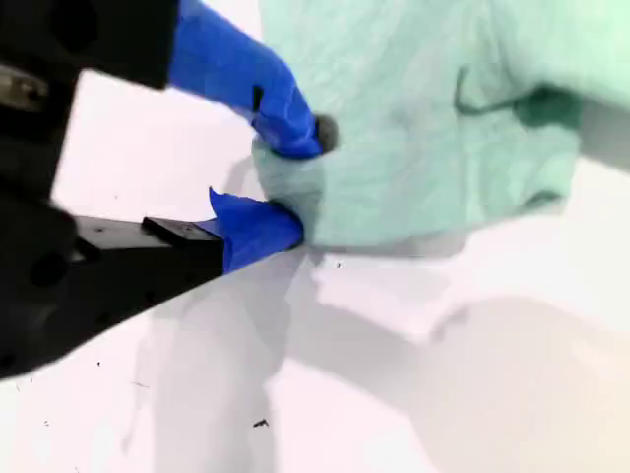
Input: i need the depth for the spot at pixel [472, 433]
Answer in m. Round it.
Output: 0.09
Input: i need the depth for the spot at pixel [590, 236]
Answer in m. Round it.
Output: 0.09
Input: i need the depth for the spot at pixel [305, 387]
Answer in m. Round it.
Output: 0.13
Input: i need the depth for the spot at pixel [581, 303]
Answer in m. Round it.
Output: 0.09
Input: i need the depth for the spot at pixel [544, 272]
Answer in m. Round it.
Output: 0.09
